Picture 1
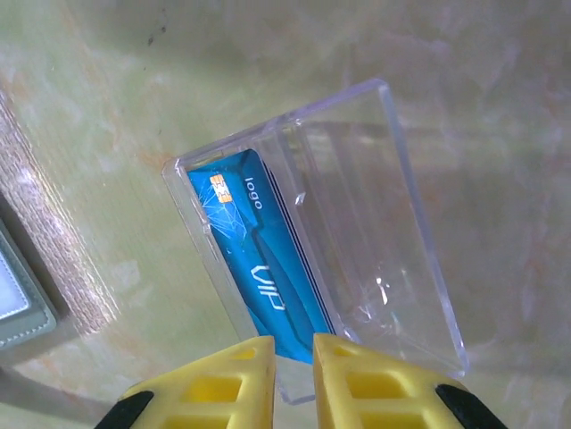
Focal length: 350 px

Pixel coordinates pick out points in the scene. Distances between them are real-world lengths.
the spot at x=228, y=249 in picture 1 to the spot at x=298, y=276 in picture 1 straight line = 3 centimeters.
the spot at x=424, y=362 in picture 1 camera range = 19 centimeters.
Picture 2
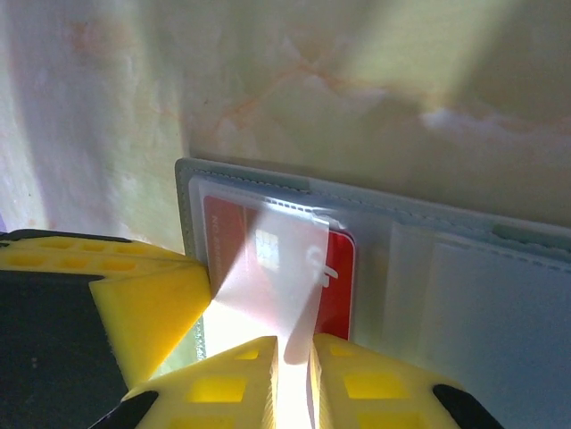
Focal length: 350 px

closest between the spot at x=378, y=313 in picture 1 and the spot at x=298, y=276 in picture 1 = The spot at x=298, y=276 in picture 1.
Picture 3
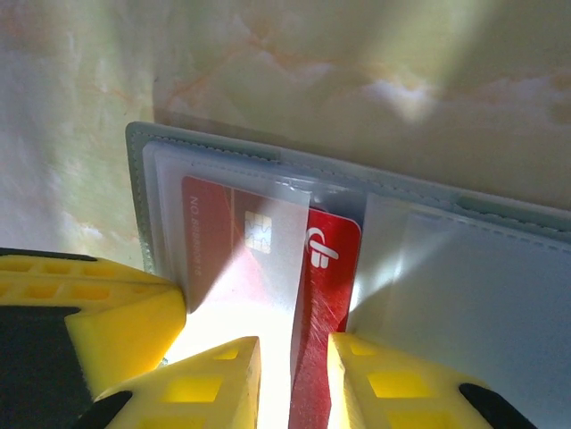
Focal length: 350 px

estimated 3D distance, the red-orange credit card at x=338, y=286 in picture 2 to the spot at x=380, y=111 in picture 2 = 4 centimeters.
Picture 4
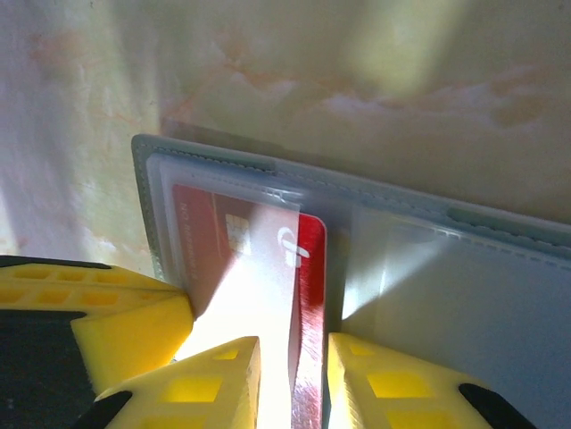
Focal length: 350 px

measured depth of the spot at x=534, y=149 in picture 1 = 17 centimeters.
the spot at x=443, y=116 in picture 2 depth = 7 centimeters.
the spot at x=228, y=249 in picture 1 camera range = 14 centimeters.
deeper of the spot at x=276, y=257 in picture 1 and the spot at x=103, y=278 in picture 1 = The spot at x=103, y=278 in picture 1.
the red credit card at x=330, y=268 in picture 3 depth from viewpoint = 9 centimeters.
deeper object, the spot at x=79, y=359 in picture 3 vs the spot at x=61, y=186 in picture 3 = The spot at x=61, y=186 in picture 3.
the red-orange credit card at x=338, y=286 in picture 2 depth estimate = 8 centimeters.
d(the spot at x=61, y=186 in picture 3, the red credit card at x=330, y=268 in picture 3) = 15 centimeters.
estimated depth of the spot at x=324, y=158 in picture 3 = 9 centimeters.
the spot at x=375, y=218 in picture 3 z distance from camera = 8 centimeters.
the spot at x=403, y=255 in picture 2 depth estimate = 7 centimeters.
